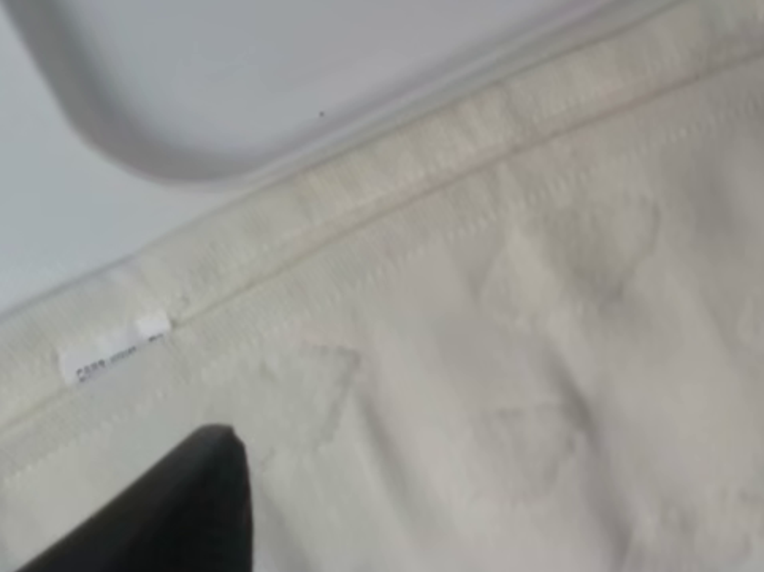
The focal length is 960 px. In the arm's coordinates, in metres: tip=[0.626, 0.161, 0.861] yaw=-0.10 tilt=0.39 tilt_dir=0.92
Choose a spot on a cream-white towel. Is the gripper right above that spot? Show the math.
Cream-white towel: pixel (547, 346)
Where the gripper would land: (413, 304)
Error right in the image ≈ 0.035 m
Error up in the image ≈ -0.013 m
Image right, in the arm's axes = (cos(yaw), sin(yaw)) = (cos(-0.10), sin(-0.10)) = (0.995, -0.100)
Image up, in the arm's axes = (-sin(yaw), cos(yaw)) = (0.100, 0.995)
Move = error right × image right + error up × image up = 0.035 × (0.995, -0.100) + (-0.013) × (0.100, 0.995) = (0.034, -0.016) m
Goal = tip + move = (0.626, 0.161) + (0.034, -0.016) = (0.660, 0.145) m
Length of the move = √(0.034² + (-0.016)²) = 0.038 m
Lined up (within 0.02 m)? 0.038 ≥ 0.02, so no
